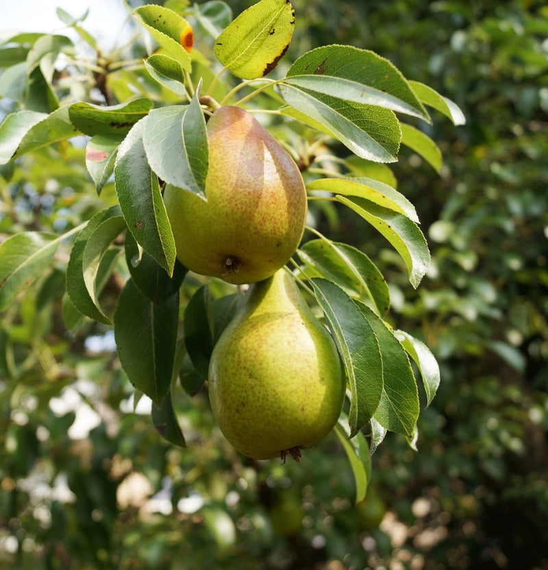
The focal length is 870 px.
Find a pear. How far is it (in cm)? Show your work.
Position in the image: (275, 373)
Edge pixels: (274, 457), (277, 271)
Size in pixels = √((277 - 274)² + (457 - 271)²) = 186 px
Actual size ≈ 9.2 cm
Distance = focal length · actual size / size in pixels = 870 · 9.2 / 186 = 43.0 cm
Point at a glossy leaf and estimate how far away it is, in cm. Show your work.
Position in the image: (143, 199)
Edge pixels: (129, 131), (168, 274)
Size in pixels = √((168 - 129)² + (274 - 131)²) = 148 px
Actual size ≈ 6.8 cm
Distance = focal length · actual size / size in pixels = 870 · 6.8 / 148 = 40.0 cm
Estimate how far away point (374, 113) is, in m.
0.44
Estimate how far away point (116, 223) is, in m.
0.46
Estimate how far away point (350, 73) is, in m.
0.45
